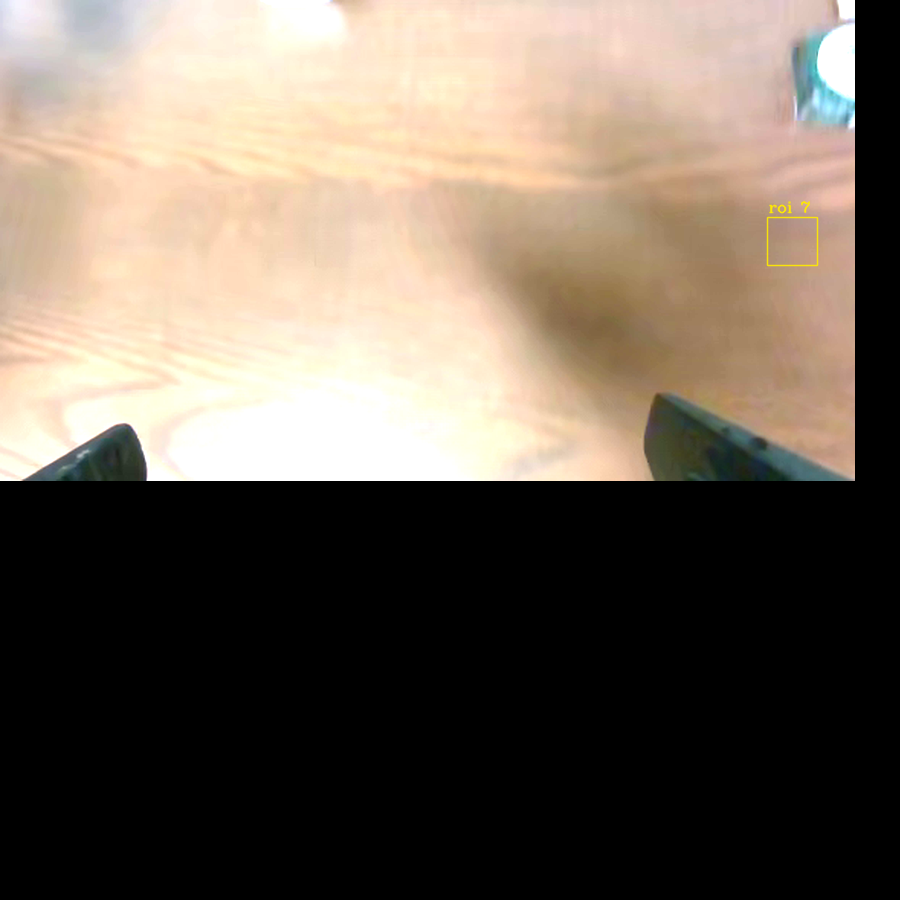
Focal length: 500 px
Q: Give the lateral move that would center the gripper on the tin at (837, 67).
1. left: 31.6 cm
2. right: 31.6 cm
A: 2
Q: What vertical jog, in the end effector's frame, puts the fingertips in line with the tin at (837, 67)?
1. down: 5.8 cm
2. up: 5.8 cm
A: 2
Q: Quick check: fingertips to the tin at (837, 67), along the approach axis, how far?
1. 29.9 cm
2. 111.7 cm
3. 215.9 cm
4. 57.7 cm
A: 1
